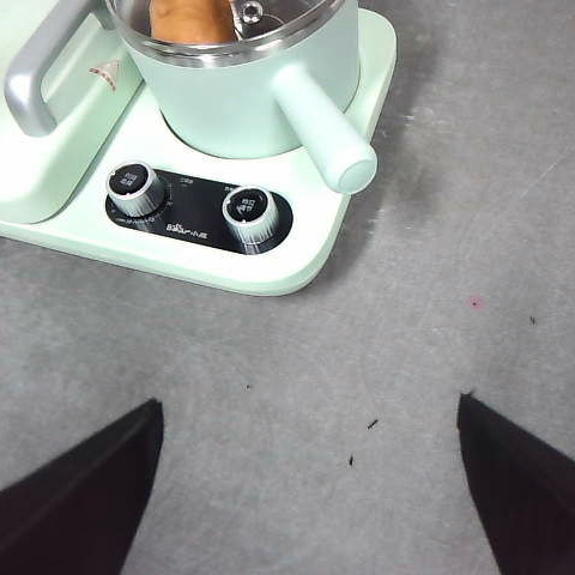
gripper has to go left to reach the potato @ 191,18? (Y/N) Y
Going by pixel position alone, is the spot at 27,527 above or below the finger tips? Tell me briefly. In the shot, the spot at 27,527 is below the finger tips.
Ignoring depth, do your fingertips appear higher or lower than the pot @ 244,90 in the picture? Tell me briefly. The fingertips are lower in the picture.
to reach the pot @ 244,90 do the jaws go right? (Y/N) N
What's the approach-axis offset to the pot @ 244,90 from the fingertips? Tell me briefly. Measured along the approach axis, the fingertips are short of the pot @ 244,90 by 23.6 centimeters.
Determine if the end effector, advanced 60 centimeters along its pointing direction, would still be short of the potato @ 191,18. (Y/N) N
